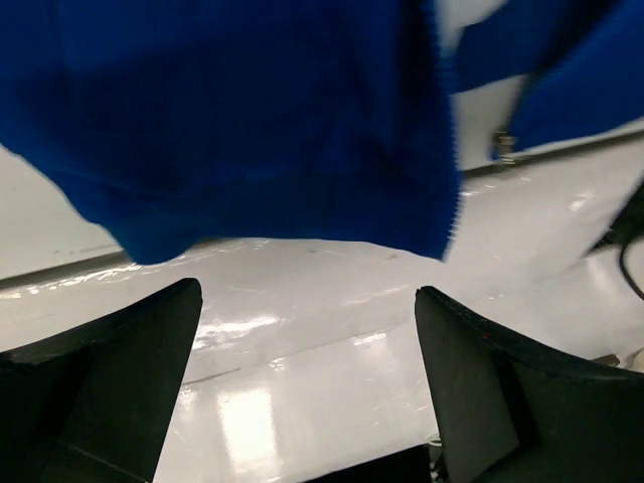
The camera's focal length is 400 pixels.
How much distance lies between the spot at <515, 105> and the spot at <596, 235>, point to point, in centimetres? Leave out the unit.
17.3
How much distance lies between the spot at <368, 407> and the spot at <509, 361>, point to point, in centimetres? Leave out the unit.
41.7
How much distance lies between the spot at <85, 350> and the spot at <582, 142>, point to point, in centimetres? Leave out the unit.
25.7
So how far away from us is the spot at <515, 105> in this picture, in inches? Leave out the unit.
7.6
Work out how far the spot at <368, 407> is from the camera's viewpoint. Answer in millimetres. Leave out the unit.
457
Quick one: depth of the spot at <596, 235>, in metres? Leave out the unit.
0.303
